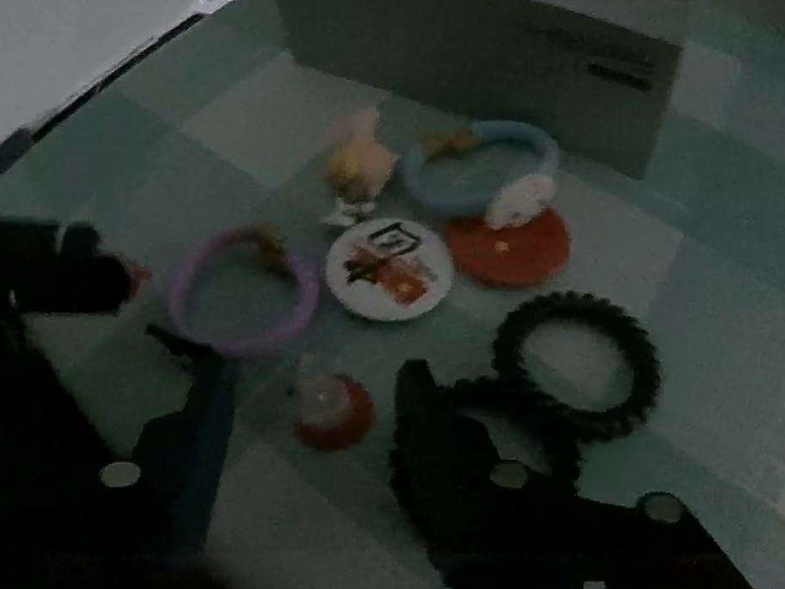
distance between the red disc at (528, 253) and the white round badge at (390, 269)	4.5cm
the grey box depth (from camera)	16.9cm
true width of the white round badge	4.1cm
